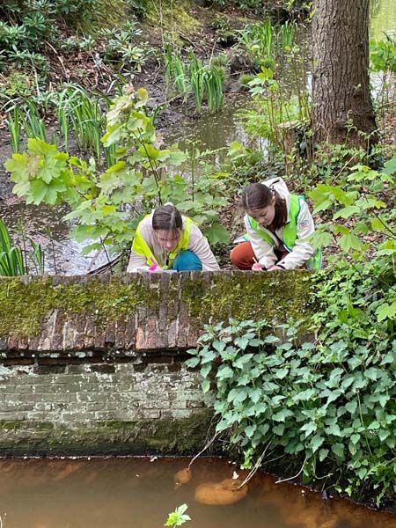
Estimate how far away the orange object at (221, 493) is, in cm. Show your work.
Edges: (194, 495), (247, 489)
Real span: about 27.0 cm
Span in the image = sqrt((247 - 194)^2 + (495 - 489)^2) = 53 px
Focal length: about 580 px
Distance from the camera = focal length * real span / span in the image = 580 * 27.0 / 53 = 295.5 cm
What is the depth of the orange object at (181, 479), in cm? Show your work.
Edges: (189, 468), (175, 488)
Real span: about 12.6 cm
Span in the image = sqrt((189 - 175)^2 + (488 - 468)^2) = 24 px
Distance from the camera = focal length * real span / span in the image = 580 * 12.6 / 24 = 304.5 cm
